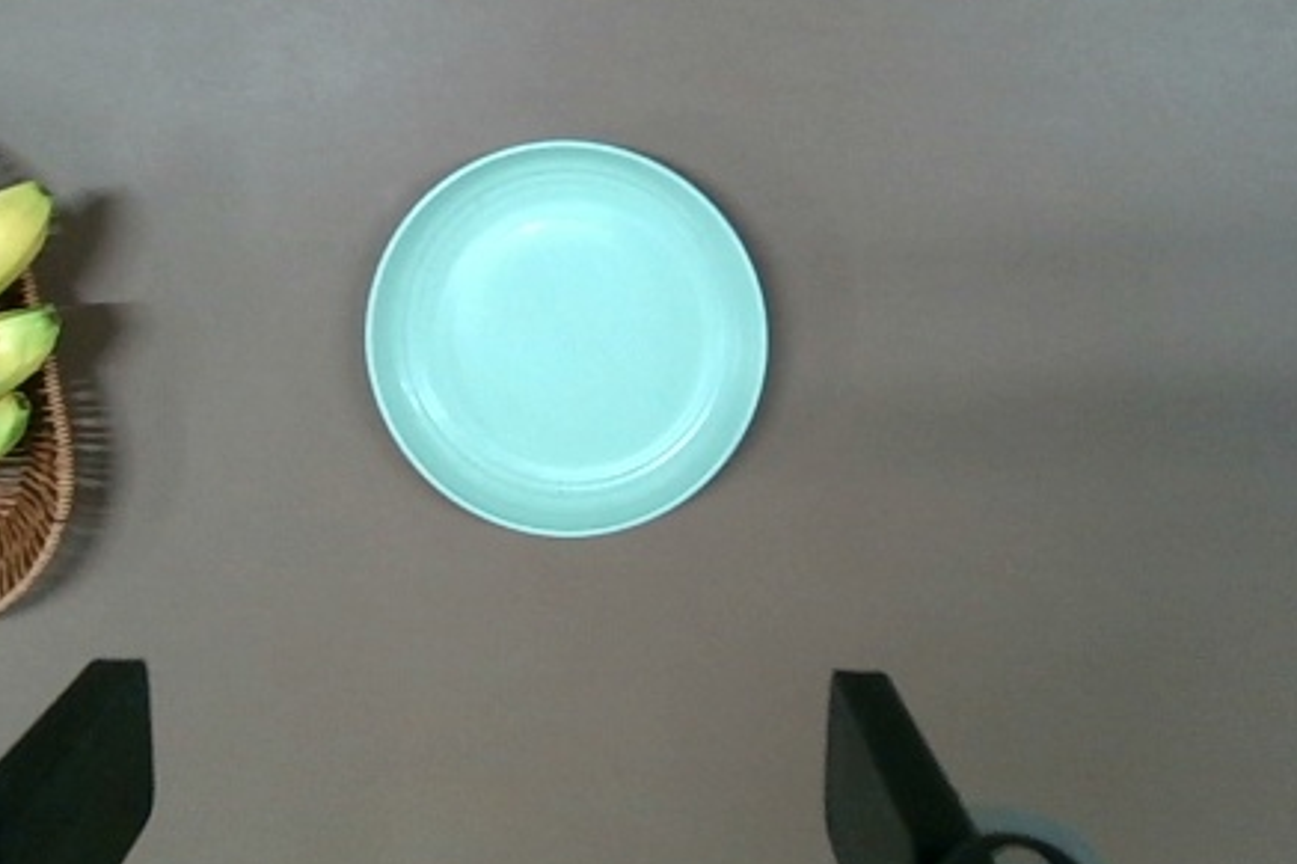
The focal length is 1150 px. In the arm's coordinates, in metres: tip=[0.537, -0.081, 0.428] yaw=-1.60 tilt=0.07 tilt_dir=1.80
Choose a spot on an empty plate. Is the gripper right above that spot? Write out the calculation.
Empty plate: at (571, 336)
Where the gripper would land: (604, 332)
Offset right in the image ≈ -0.017 m
Offset up in the image ≈ -0.002 m
Image right, in the arm's axes = (cos(yaw), sin(yaw)) = (cos(-1.60), sin(-1.60)) = (-0.029, -1.000)
Image up, in the arm's axes = (-sin(yaw), cos(yaw)) = (1.000, -0.029)
Move = offset right * image right + offset up * image up = -0.017 * (-0.029, -1.000) + (-0.002) * (1.000, -0.029) = (-0.002, 0.017) m
Target = tip + move = (0.537, -0.081) + (-0.002, 0.017) = (0.535, -0.064) m
Length of the move = sqrt((-0.002)^2 + 0.017^2) = 0.017 m
Lined up (within 0.02 m)? 0.017 < 0.02, so yes
